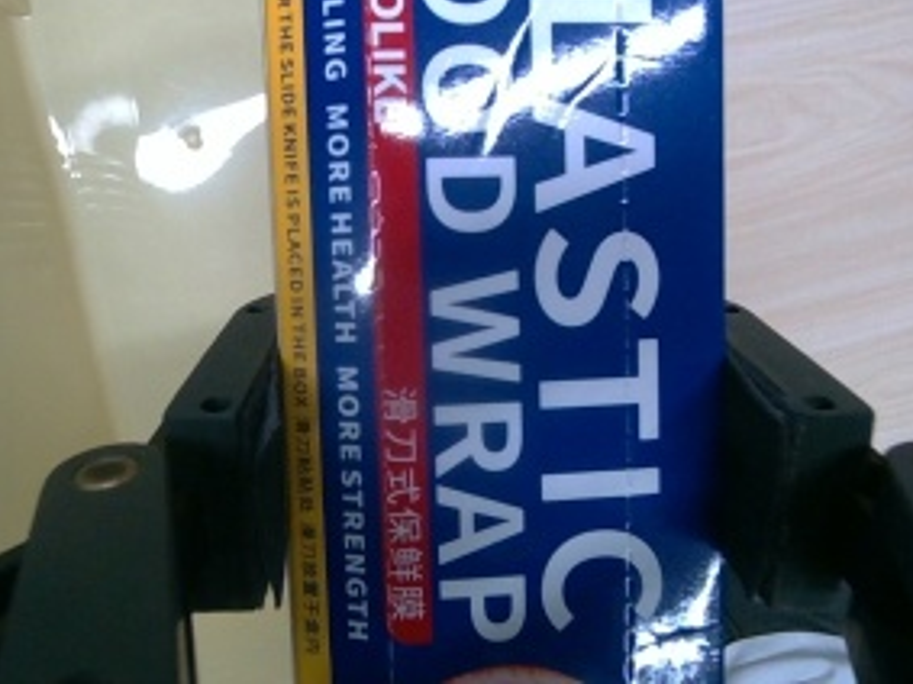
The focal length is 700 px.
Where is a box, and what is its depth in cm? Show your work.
Location: (543, 233)
Edge pixels: (282, 296), (721, 296)
Size in pixels = 721 - 282 = 439 px
Real size ~ 5.2 cm
Distance = focal length * real size / size in pixels = 700 * 5.2 / 439 = 8.3 cm
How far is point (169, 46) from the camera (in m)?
0.333
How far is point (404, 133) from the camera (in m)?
0.079
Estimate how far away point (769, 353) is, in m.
0.085
